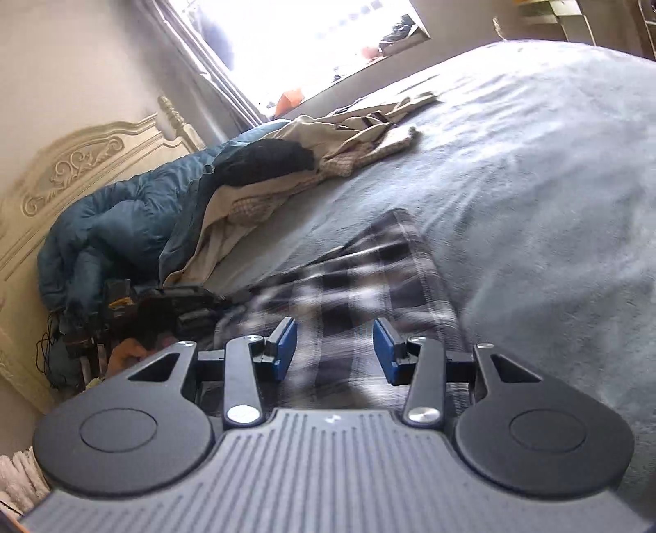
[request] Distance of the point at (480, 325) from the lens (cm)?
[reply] 21.3 cm.
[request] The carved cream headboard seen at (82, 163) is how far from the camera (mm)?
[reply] Roughly 1049 mm.
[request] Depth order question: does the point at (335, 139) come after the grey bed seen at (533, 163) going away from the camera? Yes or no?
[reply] yes
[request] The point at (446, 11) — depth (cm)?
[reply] 146.8 cm from the camera.
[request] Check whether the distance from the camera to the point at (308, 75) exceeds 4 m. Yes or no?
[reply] no
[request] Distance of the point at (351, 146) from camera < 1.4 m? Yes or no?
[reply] yes
